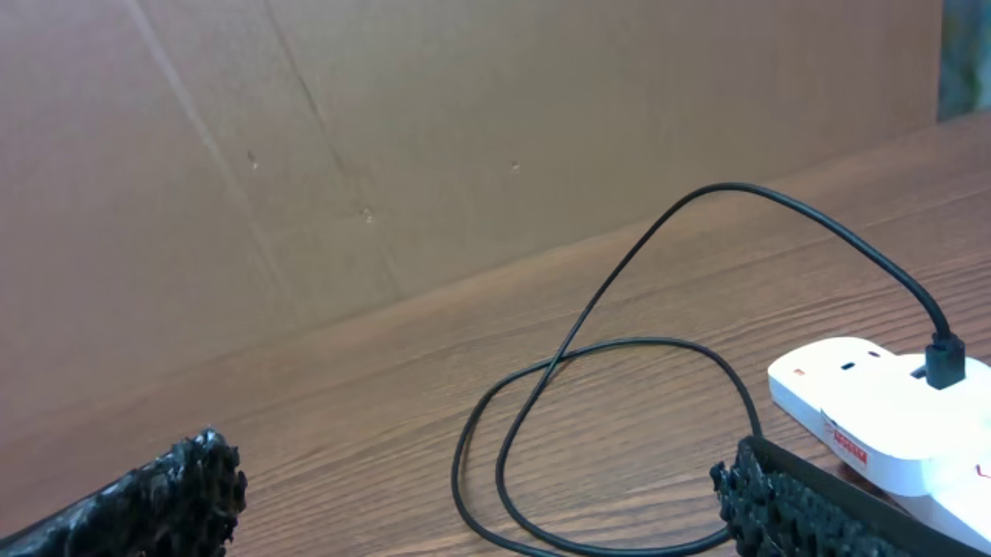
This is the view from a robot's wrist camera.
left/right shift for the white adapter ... 17.7 cm to the right.
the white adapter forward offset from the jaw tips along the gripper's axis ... 9.5 cm.
